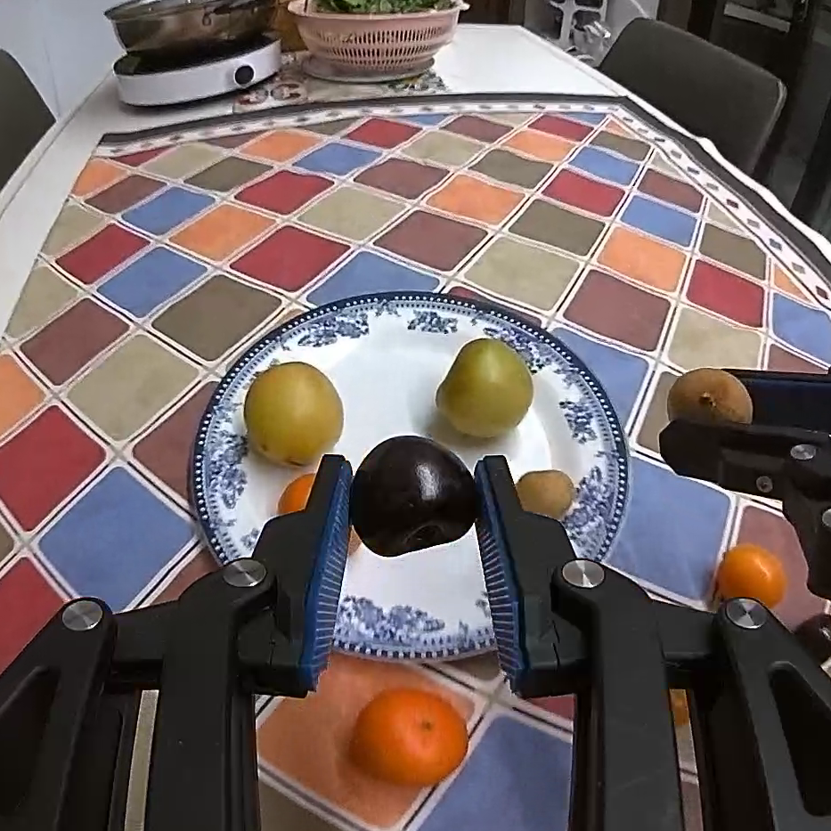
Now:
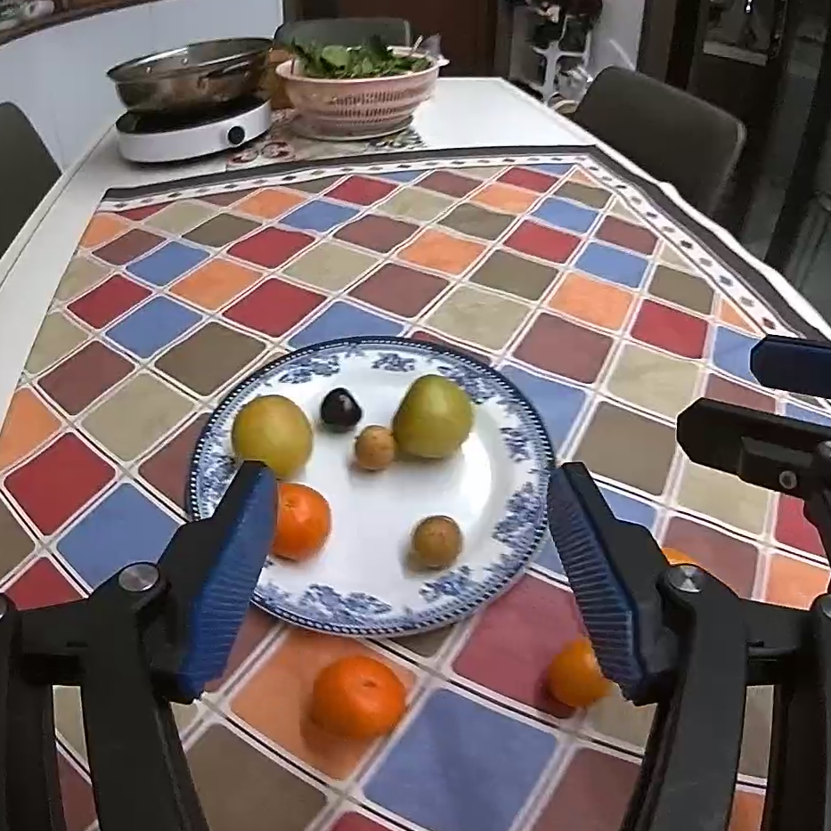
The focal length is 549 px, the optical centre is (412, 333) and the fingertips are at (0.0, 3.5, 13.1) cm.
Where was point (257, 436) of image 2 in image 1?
[275, 411]
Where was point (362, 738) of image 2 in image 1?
[415, 783]
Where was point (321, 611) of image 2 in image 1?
[360, 630]
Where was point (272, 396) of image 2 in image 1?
[293, 363]
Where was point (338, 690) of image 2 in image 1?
[385, 729]
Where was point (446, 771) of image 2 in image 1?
[510, 812]
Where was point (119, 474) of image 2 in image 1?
[111, 456]
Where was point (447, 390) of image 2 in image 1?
[502, 356]
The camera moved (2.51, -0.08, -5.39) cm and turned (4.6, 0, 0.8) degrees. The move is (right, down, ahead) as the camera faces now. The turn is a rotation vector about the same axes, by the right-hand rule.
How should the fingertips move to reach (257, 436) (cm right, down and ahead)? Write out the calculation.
Match in image 1: (275, 411)
Lens distortion: too large to triangulate
Estimated depth ≈ 29.0 cm
Right of the camera ≈ -8.5 cm
Down from the camera ≈ 5.7 cm
From the fingertips = (right, down, depth) - fingertips = (-8.5, 5.7, 29.0) - (0.0, 3.5, 13.1) = (-8.5, 2.2, 15.9) cm
If I closed now, would that point be between the fingertips? no
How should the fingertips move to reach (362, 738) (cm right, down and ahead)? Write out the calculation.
Match in image 1: (415, 783)
Lens distortion: too large to triangulate
Estimated depth ≈ 18.6 cm
Right of the camera ≈ -2.1 cm
Down from the camera ≈ 17.3 cm
From the fingertips = (right, down, depth) - fingertips = (-2.1, 17.3, 18.6) - (0.0, 3.5, 13.1) = (-2.1, 13.8, 5.5) cm
If I closed now, would that point be between the fingertips? no
